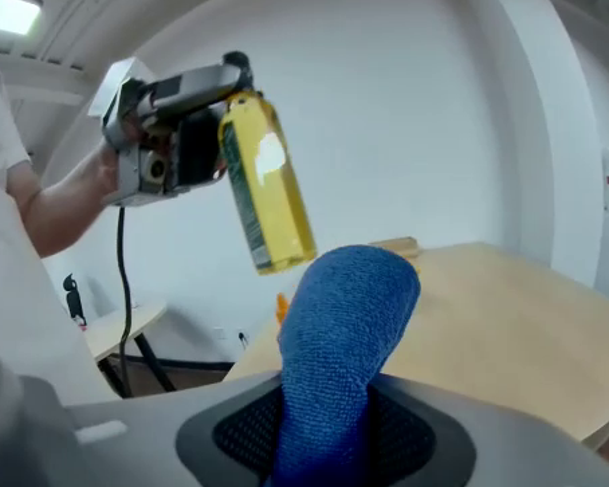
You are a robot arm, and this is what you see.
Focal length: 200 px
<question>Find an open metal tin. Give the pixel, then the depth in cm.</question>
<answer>Not in the image</answer>
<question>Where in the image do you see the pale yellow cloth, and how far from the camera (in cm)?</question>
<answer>Not in view</answer>
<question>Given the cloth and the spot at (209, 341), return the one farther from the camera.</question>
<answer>The spot at (209, 341)</answer>
